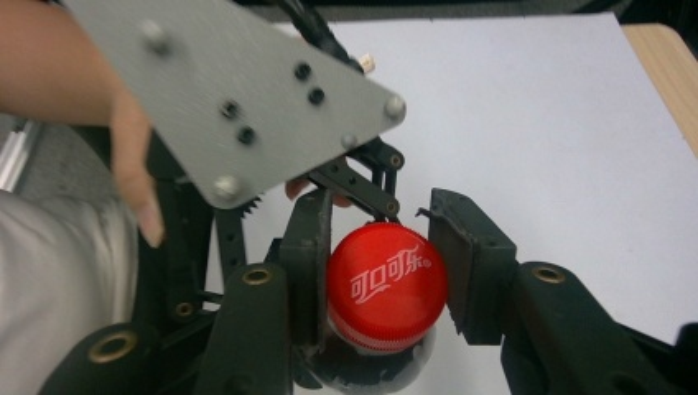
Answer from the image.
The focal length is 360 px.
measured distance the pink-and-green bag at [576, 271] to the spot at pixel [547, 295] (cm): not in frame
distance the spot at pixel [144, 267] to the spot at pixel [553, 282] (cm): 37.8
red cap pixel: [387, 285]
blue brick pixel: not found
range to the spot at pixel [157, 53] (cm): 8.5
